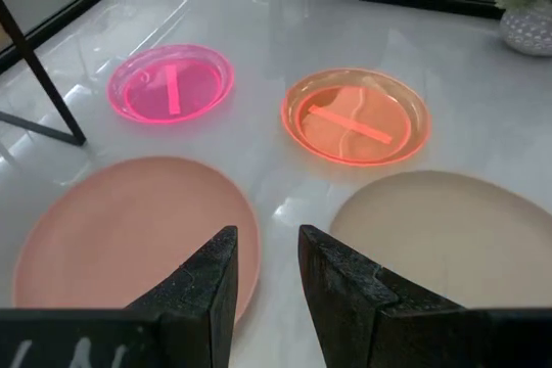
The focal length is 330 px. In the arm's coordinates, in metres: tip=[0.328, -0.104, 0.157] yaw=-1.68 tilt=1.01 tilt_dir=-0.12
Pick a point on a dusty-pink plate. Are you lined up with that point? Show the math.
Dusty-pink plate: pixel (135, 219)
Where the gripper would land if lowered vertically: (252, 350)
Error right in the picture: about -0.104 m
Error up in the picture: about 0.110 m
Picture right, in the arm's axes = (cos(yaw), sin(yaw)) = (cos(-1.68), sin(-1.68)) = (-0.109, -0.994)
Picture up, in the arm's axes = (-sin(yaw), cos(yaw)) = (0.994, -0.109)
Move = error right * picture right + error up * picture up = -0.104 * (-0.109, -0.994) + 0.110 * (0.994, -0.109) = (0.121, 0.091) m
New position = tip + move = (0.328, -0.104) + (0.121, 0.091) = (0.449, -0.013) m
Length of the move = sqrt(0.121^2 + 0.091^2) = 0.151 m
Lined up (within 0.02 m)? 0.151 >= 0.02, so no
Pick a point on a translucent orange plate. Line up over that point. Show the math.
Translucent orange plate: pixel (355, 117)
Where the gripper would land if lowered vertically: (252, 350)
Error right in the picture: about 0.123 m
Error up in the picture: about 0.240 m
Picture right, in the arm's axes = (cos(yaw), sin(yaw)) = (cos(-1.68), sin(-1.68)) = (-0.109, -0.994)
Picture up, in the arm's axes = (-sin(yaw), cos(yaw)) = (0.994, -0.109)
Move = error right * picture right + error up * picture up = 0.123 * (-0.109, -0.994) + 0.240 * (0.994, -0.109) = (0.225, -0.148) m
New position = tip + move = (0.328, -0.104) + (0.225, -0.148) = (0.553, -0.252) m
Length of the move = sqrt(0.225^2 + (-0.148)^2) = 0.269 m
Lined up to begin with (within 0.02 m)? 0.269 >= 0.02, so no
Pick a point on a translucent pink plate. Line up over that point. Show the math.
Translucent pink plate: pixel (171, 82)
Where the gripper would land if lowered vertically: (252, 350)
Error right in the picture: about -0.096 m
Error up in the picture: about 0.318 m
Picture right, in the arm's axes = (cos(yaw), sin(yaw)) = (cos(-1.68), sin(-1.68)) = (-0.109, -0.994)
Picture up, in the arm's axes = (-sin(yaw), cos(yaw)) = (0.994, -0.109)
Move = error right * picture right + error up * picture up = -0.096 * (-0.109, -0.994) + 0.318 * (0.994, -0.109) = (0.327, 0.061) m
New position = tip + move = (0.328, -0.104) + (0.327, 0.061) = (0.655, -0.043) m
Length of the move = sqrt(0.327^2 + 0.061^2) = 0.333 m
Lined up to begin with (within 0.02 m)? 0.333 >= 0.02, so no
